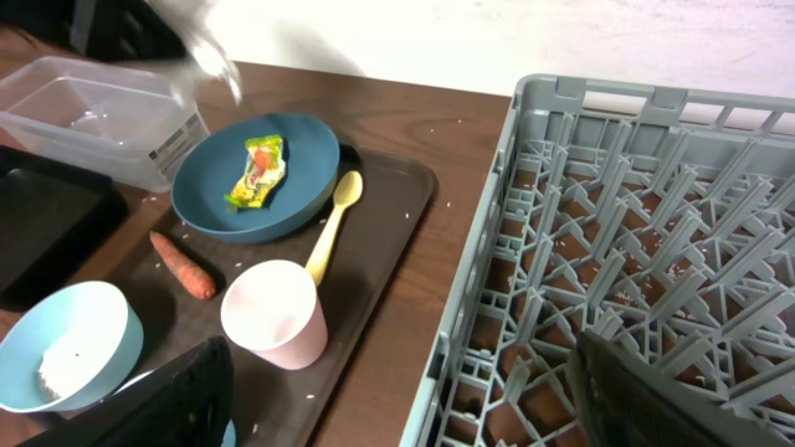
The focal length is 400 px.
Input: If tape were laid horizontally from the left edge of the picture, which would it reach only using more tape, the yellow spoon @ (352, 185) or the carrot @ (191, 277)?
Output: The yellow spoon.
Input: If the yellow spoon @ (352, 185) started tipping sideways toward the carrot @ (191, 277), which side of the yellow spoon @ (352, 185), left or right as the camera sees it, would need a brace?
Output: Left.
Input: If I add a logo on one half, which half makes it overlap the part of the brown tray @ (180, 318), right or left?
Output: Left.
